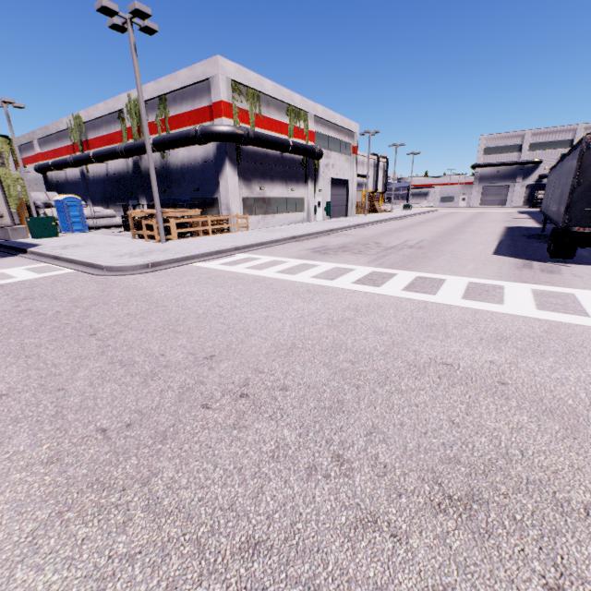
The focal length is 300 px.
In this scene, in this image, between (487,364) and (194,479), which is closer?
(194,479)

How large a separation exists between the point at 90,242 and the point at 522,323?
19954 millimetres

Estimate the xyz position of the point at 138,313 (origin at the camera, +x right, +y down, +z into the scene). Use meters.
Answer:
(-3.44, 0.40, 6.50)

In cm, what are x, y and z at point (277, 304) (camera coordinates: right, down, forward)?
(-42, 20, 690)

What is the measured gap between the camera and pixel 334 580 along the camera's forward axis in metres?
1.87

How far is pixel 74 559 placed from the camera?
6.58 ft

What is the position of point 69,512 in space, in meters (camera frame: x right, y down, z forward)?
(-1.76, 1.70, 2.31)

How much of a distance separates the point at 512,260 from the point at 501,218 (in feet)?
89.6

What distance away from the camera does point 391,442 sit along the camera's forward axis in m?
2.91

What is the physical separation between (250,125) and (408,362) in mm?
23013

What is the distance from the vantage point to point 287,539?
210 centimetres

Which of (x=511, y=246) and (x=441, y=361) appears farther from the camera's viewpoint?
(x=511, y=246)

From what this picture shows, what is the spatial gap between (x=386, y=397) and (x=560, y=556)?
1810mm

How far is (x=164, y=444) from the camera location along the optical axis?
2.95m

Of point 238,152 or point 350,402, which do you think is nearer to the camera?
point 350,402

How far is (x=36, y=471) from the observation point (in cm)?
268

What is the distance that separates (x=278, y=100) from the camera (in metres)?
24.2

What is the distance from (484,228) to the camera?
2259cm

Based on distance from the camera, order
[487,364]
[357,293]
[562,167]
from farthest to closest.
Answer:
[562,167] > [357,293] > [487,364]

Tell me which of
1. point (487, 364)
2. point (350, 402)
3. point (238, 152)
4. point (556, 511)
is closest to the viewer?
point (556, 511)

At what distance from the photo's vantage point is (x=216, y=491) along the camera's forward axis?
246 centimetres

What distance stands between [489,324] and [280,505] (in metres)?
5.09

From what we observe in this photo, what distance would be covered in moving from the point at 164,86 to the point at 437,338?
2649 cm
